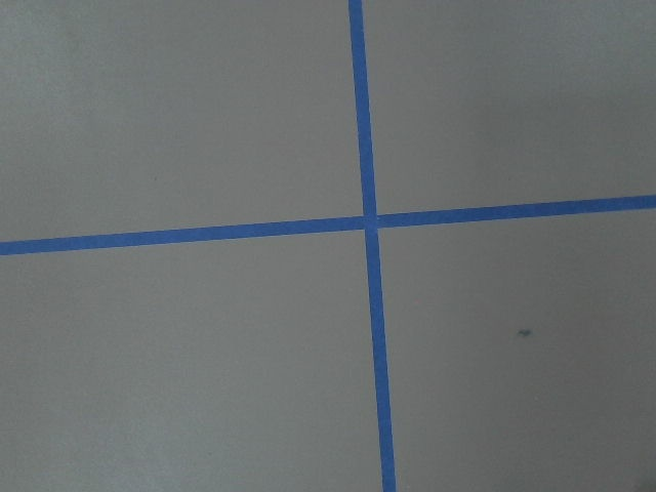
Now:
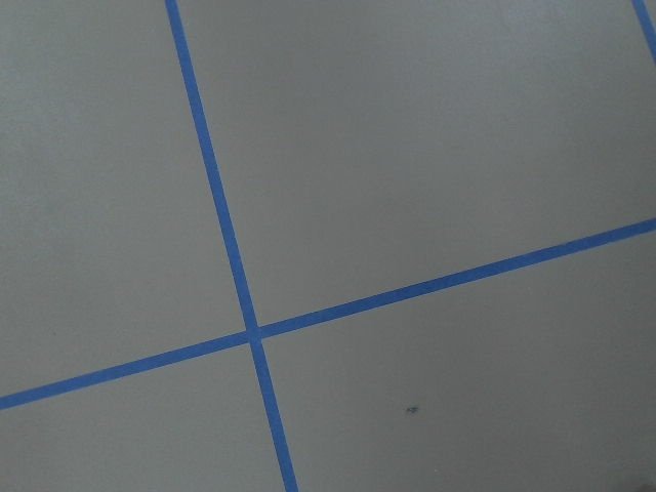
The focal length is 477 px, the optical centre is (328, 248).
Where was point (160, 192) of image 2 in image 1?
[295, 43]
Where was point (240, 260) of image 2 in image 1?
[370, 138]
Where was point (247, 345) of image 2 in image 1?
[362, 232]
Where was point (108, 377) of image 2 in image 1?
[208, 237]
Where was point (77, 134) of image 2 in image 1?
out of view
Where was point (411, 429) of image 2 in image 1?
[518, 353]
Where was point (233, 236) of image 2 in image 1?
[367, 109]
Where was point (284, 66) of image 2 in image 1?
out of view
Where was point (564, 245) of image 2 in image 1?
out of view
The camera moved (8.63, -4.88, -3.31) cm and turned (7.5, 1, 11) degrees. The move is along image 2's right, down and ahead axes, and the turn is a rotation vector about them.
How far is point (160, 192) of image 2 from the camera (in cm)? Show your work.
In image 1: (295, 43)
Lens distortion: small
Without the rotation = (295, 43) rotated by (-7.5, -1, -11) degrees = (257, 123)
Shift in x = 257 - 160 = 97 px
Pixels from centre = 257 - 328 = -71 px
Depth = (focal length × move right - pixels from centre × move ahead) / shift = (477 × 8.63 - (-71) × (-3.31)) / 97 = (4116.51 - 235.01) / 97 = 3881.5 / 97 = 40.0 cm
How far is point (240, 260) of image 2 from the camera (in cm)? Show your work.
In image 1: (370, 138)
Lens distortion: small
Without the rotation = (370, 138) rotated by (-7.5, -1, -11) degrees = (345, 197)
Shift in x = 345 - 240 = 105 px
Pixels from centre = 345 - 328 = 17 px
Depth = (focal length × move right - pixels from centre × move ahead) / shift = (477 × 8.63 - 17 × (-3.31)) / 105 = (4116.51 - (-56.27)) / 105 = 4172.78 / 105 = 39.7 cm
